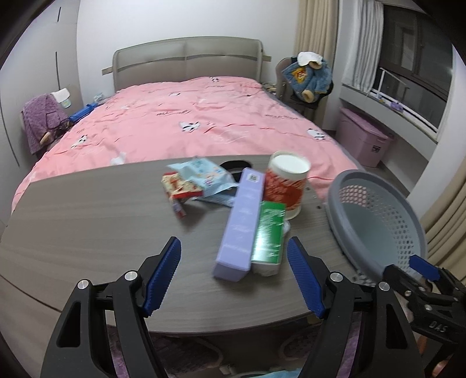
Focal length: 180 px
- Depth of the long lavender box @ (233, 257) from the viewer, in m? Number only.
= 0.162
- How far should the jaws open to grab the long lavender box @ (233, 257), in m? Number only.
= 0.031
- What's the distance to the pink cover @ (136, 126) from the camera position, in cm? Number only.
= 63.7
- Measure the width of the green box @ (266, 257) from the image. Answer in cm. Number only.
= 3.0
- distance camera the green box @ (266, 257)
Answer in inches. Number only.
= 6.7
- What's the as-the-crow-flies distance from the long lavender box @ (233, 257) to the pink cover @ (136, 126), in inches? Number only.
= 28.6
